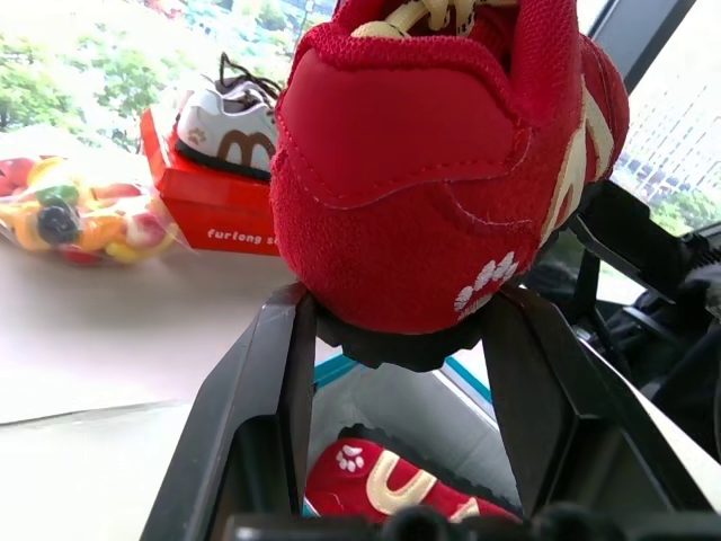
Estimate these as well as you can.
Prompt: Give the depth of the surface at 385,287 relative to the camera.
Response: around 7.9 cm

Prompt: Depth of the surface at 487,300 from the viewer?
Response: around 8.6 cm

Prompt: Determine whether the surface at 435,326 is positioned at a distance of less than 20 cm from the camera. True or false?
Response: true

